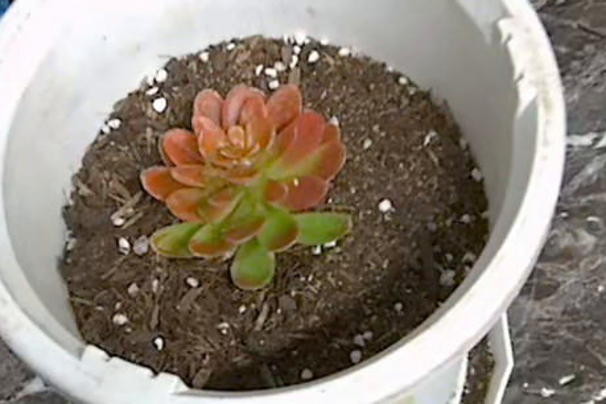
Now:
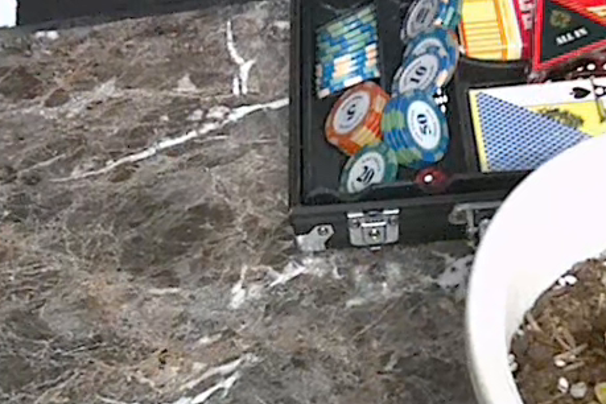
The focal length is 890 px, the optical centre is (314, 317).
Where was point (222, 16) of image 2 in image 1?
out of view
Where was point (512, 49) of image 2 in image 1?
out of view
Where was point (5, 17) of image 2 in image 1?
out of view
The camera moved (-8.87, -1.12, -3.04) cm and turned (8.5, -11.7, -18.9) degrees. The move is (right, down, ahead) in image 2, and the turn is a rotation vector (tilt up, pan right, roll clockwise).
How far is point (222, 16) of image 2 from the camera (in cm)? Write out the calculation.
In image 1: out of view, so can't triangulate
Depth by eye ≈ 59.8 cm
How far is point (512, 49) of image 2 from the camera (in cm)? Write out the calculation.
In image 1: out of view, so can't triangulate
Depth by eye ≈ 51.4 cm
